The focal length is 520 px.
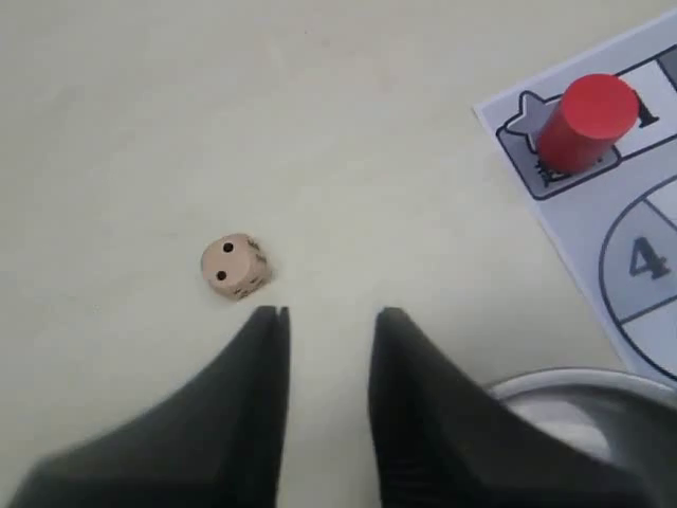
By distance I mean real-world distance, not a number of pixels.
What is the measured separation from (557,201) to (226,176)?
197 mm

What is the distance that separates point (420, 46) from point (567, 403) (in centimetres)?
22.0

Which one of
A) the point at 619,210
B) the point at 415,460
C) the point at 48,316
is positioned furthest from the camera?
the point at 48,316

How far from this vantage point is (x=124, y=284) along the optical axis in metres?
0.326

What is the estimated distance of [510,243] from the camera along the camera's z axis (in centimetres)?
29.2

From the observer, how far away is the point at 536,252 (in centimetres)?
28.8

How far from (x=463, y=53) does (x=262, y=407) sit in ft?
0.940

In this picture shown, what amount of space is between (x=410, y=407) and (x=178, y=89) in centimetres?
31.6

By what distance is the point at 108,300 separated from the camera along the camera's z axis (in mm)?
326

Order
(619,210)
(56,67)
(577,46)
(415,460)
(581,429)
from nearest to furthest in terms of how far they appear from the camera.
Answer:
(415,460), (581,429), (619,210), (577,46), (56,67)

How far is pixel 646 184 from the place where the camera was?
0.939ft

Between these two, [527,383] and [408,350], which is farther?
[527,383]

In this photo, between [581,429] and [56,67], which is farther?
[56,67]

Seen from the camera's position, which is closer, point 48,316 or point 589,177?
point 589,177

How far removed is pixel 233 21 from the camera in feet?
1.155

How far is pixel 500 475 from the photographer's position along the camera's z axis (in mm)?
55

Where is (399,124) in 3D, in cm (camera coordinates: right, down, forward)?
(3.8, -6.4, 31.7)

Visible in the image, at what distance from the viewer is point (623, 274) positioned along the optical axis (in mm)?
279

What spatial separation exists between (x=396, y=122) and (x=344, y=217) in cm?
6.7

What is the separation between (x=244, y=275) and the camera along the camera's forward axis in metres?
0.281

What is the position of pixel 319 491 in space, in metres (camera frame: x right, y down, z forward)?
(-0.009, 0.140, 0.282)

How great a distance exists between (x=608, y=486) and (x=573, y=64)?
303 mm

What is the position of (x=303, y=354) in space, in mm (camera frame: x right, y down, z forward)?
(-19, 71, 299)
